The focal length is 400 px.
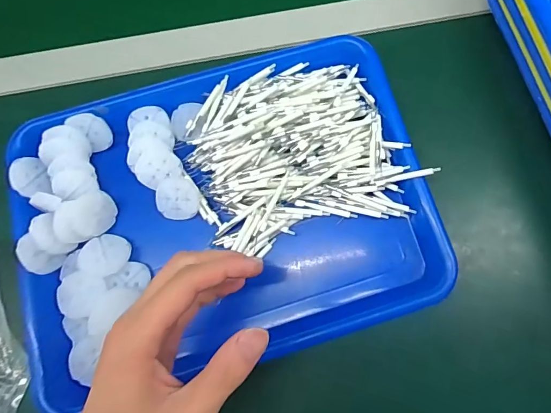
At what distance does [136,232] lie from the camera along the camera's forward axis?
36.6cm

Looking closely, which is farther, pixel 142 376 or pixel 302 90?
pixel 302 90

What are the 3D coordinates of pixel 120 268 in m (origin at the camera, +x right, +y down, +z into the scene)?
(-0.124, 0.050, 0.354)

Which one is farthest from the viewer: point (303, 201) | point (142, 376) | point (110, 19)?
point (110, 19)

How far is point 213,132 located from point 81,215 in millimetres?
125

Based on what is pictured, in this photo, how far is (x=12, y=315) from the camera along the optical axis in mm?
344

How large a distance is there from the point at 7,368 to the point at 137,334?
19.4cm

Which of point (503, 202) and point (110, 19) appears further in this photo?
point (110, 19)

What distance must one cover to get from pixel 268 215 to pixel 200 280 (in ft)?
0.349

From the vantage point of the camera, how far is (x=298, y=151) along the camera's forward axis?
330 mm

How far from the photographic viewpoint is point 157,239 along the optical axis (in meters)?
0.359

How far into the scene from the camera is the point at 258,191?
34.6 centimetres

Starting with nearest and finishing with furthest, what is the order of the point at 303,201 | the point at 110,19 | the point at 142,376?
1. the point at 142,376
2. the point at 303,201
3. the point at 110,19

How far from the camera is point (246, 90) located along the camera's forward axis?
1.157ft

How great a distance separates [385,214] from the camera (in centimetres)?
33.1

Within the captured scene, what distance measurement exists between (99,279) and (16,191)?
3.88 inches

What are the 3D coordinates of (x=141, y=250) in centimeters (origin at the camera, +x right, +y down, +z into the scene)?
(-11.1, 3.6, 36.2)

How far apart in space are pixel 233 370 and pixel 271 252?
0.435ft

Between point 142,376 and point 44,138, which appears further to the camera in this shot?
point 44,138

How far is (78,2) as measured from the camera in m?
0.793

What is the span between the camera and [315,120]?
32.9cm

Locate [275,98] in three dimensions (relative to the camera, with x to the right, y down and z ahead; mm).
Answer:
(1, -96, 350)
